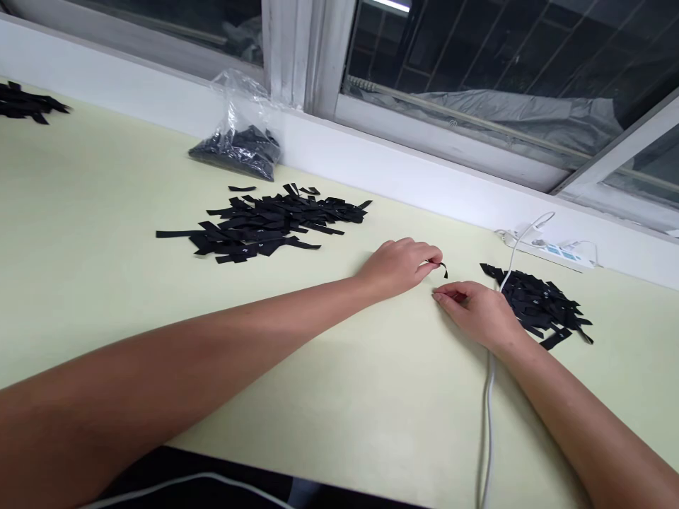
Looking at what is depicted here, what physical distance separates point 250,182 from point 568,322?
27.37 inches

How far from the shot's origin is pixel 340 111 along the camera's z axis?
570 mm

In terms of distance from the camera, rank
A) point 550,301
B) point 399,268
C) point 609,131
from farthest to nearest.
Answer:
point 609,131
point 550,301
point 399,268

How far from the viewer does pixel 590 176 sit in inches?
16.81

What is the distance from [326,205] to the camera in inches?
18.21

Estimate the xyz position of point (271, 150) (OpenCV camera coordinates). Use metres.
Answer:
(-0.145, -0.308, 0.535)

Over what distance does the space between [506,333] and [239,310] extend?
279mm

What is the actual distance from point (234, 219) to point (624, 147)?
770 mm

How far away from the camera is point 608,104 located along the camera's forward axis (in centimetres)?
45.7

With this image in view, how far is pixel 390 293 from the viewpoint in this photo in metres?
0.27

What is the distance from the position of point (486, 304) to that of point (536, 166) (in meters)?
0.54

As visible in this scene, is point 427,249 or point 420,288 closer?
point 427,249

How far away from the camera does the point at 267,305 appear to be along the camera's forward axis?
0.23m

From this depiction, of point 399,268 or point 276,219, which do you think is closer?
point 399,268

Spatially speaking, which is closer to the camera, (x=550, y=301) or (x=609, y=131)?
(x=550, y=301)

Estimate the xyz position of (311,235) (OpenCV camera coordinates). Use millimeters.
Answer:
(-44, -42, 401)

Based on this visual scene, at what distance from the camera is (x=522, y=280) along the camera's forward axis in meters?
0.36

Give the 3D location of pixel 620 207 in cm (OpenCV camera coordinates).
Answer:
(71.2, -15.8, 45.0)

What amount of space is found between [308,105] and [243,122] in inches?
6.62

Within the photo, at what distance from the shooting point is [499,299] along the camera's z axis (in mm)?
253

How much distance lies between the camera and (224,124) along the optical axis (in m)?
0.49

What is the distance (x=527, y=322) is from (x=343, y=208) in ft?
1.42

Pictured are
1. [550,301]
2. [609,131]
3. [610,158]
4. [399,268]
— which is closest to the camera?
[399,268]
